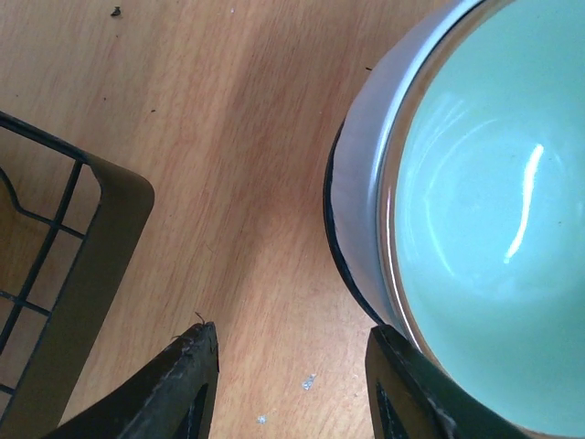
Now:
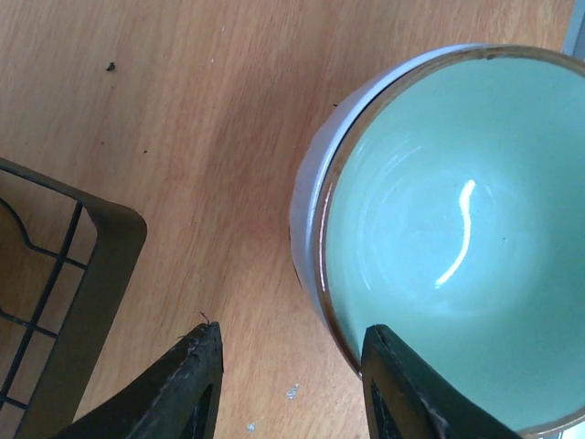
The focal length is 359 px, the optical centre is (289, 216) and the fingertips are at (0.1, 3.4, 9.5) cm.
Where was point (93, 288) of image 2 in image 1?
[92, 260]
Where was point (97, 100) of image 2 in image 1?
[99, 49]
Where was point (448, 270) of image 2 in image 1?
[510, 247]
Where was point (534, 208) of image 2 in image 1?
out of view
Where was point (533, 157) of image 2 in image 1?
out of view
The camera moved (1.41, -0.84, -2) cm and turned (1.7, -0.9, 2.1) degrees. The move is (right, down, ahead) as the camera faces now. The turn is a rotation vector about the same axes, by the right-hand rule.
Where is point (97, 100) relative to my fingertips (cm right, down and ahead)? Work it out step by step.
Same point in image 1: (99, 49)
Lens distortion: small
With the camera's turn undone = (99, 49) rotated by (-1.7, 0.9, -2.1) degrees = (103, 70)
Shift in y = 70 - 100 = -30 px
Pixels from centre = 70 - 216 = -146 px
Depth = (focal length · move down - pixels from centre · move ahead) / shift = (359 · (-0.84) - (-146) · (-2)) / (-30) = (-301.56 - 292) / (-30) = -593.56 / (-30) = 19.8 cm
Right of the camera ≈ -10.7 cm
Down from the camera ≈ -6.5 cm
From the fingertips = (right, down, depth) - fingertips = (-10.7, -6.5, 19.8) - (0.1, 3.4, 9.5) = (-10.8, -9.9, 10.3) cm
Would the fingertips close on that exact spot? no
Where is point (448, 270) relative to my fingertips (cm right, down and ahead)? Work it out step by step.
Same point in image 1: (510, 247)
Lens distortion: small
With the camera's turn undone = (510, 247) rotated by (-1.7, 0.9, -2.1) degrees = (520, 250)
Shift in x = 520 - 448 = 72 px
Pixels from centre = 520 - 289 = 231 px
Depth = (focal length · move right - pixels from centre · move ahead) / shift = (359 · 1.41 - 231 · (-2)) / 72 = (506.19 - (-462)) / 72 = 968.19 / 72 = 13.4 cm
Right of the camera = (x - centre x) · depth / focal length = (448 - 289) · 13.4 / 359 = 5.9 cm
Down from the camera = (y - centre y) · depth / focal length = (270 - 216) · 13.4 / 359 = 2.0 cm
From the fingertips = (right, down, depth) - fingertips = (5.9, 2.0, 13.4) - (0.1, 3.4, 9.5) = (5.8, -1.4, 3.9) cm
Would the fingertips close on that exact spot? no
